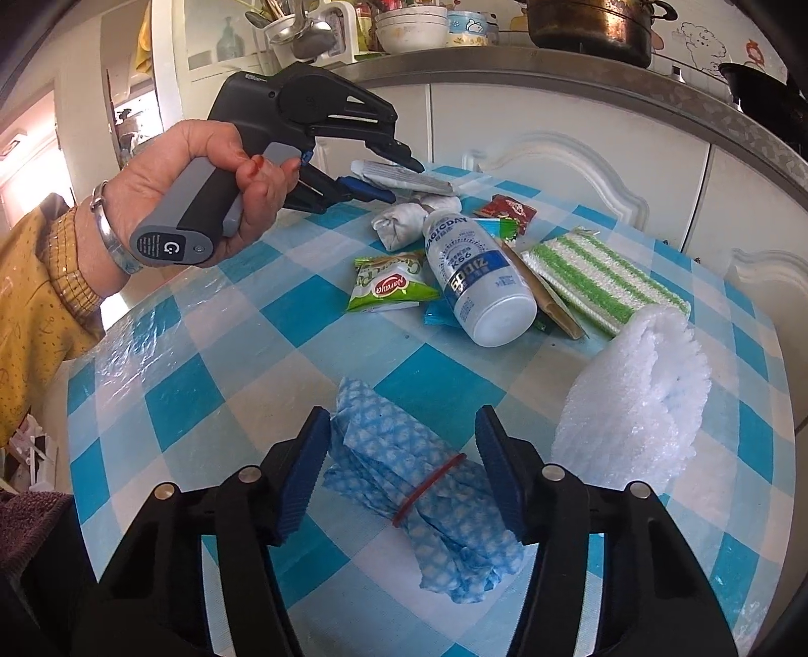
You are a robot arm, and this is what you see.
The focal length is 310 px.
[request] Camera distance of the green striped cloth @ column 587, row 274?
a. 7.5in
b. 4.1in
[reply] a.
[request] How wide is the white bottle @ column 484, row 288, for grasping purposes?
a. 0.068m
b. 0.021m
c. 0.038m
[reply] c.
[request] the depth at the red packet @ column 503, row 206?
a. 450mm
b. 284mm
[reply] b.
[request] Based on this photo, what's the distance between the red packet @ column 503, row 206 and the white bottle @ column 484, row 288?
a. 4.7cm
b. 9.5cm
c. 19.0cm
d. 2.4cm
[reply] c.
